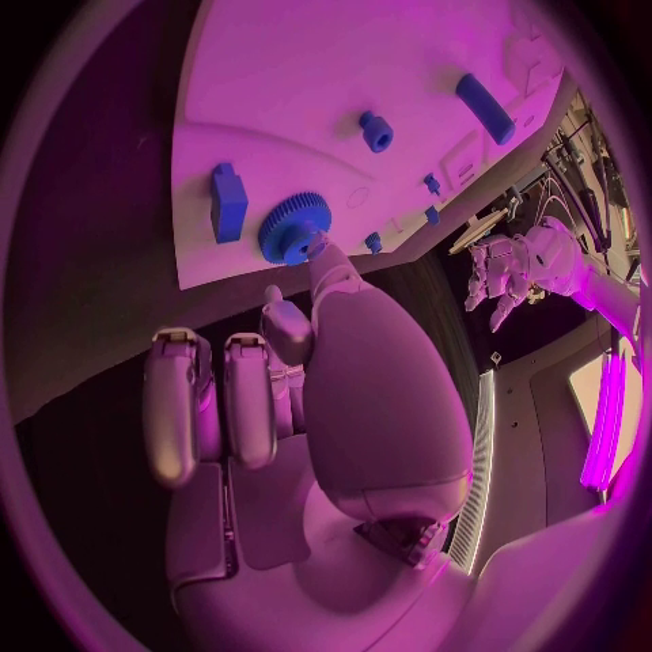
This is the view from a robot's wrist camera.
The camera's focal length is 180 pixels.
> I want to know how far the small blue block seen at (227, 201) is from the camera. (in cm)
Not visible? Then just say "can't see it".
about 6.2 centimetres
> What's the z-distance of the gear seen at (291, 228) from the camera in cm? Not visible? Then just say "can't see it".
about 12.4 centimetres
